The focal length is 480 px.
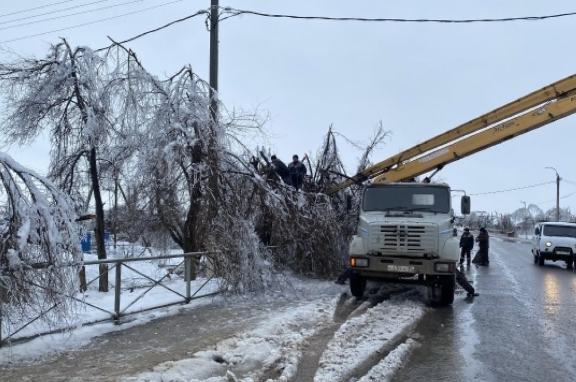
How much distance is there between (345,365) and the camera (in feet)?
18.7

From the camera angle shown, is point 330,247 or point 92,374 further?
point 330,247

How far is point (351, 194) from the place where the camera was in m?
16.2

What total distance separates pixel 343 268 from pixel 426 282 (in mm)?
4185

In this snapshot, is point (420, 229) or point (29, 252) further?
point (420, 229)

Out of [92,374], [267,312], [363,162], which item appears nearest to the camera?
[92,374]

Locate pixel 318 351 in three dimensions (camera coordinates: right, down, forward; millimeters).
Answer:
(411, 2158, 6440)

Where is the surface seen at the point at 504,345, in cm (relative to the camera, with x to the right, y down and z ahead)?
(314, 224, 683)

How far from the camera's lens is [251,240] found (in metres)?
10.8

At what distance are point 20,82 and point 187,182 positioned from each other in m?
4.13

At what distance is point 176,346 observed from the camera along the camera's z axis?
6.59 m

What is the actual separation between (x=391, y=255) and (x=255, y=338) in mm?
4359

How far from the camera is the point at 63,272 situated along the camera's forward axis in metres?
6.00

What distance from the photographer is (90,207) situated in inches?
520

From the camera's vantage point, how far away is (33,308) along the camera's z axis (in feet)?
19.7

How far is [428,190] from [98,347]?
7.66 meters

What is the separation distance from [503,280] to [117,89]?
12.6 m

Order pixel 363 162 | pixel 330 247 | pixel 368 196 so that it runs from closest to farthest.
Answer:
1. pixel 368 196
2. pixel 330 247
3. pixel 363 162

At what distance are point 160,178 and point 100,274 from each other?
98.0 inches

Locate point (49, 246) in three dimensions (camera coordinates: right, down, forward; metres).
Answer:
(-2.86, 0.67, 5.87)

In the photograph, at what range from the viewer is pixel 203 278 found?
444 inches

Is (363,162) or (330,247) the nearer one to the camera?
(330,247)

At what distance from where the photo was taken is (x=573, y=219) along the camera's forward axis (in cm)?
7083
